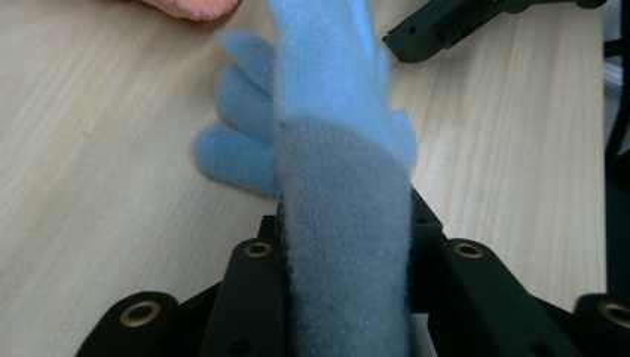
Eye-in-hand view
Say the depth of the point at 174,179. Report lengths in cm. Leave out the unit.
11.1
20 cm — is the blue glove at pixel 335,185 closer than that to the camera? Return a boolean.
True
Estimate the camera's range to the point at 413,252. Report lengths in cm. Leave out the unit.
8.0
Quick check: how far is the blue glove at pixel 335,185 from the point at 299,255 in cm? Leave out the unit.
1.7
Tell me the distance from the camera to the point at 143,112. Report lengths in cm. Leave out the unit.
11.9
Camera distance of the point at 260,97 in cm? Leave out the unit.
9.8
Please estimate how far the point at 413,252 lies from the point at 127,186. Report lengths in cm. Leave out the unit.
9.4
